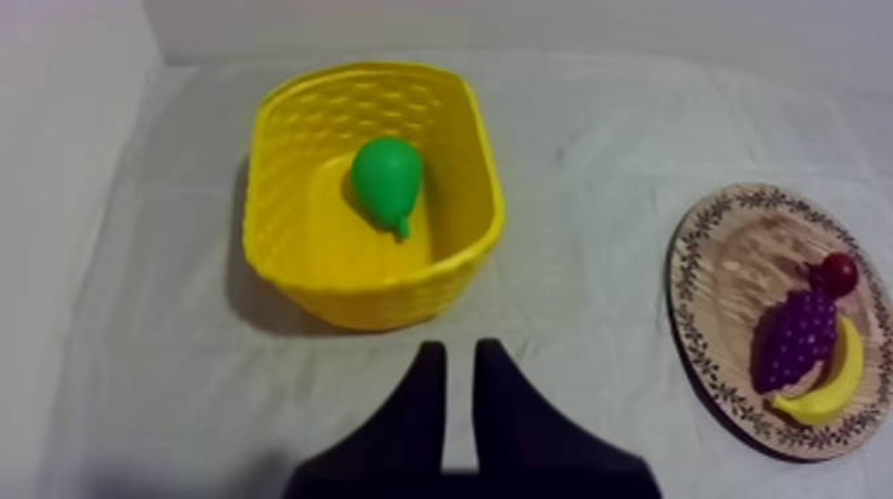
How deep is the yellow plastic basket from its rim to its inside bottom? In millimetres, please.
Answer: Approx. 113 millimeters.
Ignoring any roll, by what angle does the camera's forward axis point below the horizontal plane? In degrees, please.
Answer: Approx. 59°.
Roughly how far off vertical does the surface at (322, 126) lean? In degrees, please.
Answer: Approx. 6°.
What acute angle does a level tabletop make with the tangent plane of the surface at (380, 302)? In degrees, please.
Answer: Approx. 83°.
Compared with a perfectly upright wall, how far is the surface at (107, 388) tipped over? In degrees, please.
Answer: Approx. 90°.
